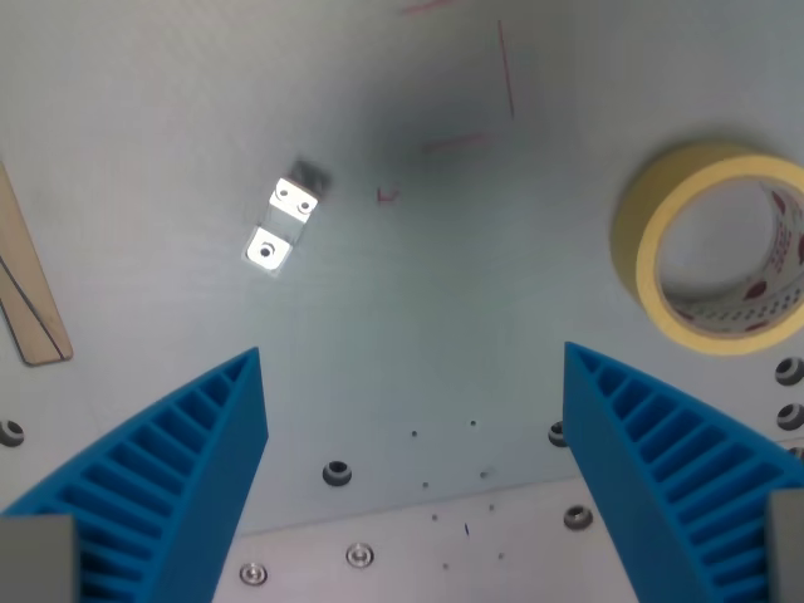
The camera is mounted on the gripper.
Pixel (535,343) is 0.0 cm above the table.
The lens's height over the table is 40.2 cm.
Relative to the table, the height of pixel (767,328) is 5.1 cm.
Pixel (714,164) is 4.9 cm above the table.
